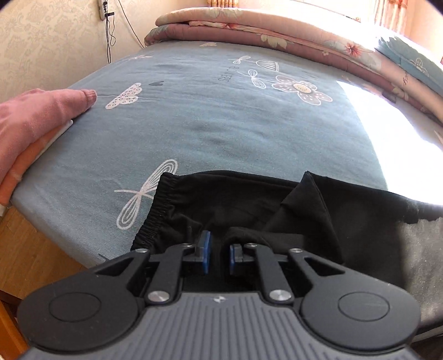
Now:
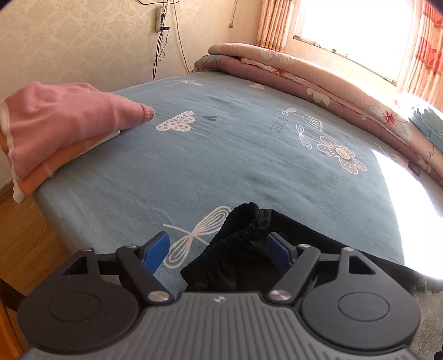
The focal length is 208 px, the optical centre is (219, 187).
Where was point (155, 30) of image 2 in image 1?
[100, 19]
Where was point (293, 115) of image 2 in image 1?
[246, 62]
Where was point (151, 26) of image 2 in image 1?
[96, 16]
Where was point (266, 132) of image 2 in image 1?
[215, 83]
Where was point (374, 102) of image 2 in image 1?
[333, 36]
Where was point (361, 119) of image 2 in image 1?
[323, 55]
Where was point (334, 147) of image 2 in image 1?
[292, 84]
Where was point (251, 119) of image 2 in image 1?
[199, 74]
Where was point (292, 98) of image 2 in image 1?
[246, 48]
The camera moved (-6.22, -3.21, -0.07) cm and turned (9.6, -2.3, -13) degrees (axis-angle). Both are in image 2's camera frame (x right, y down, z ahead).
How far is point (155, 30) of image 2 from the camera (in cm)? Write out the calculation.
Match in image 1: (100, 19)
Lens distortion: too large to triangulate
Depth ≈ 109.4 cm
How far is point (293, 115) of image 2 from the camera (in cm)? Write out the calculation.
Match in image 1: (246, 62)
Lens distortion: too large to triangulate
Depth ≈ 66.5 cm
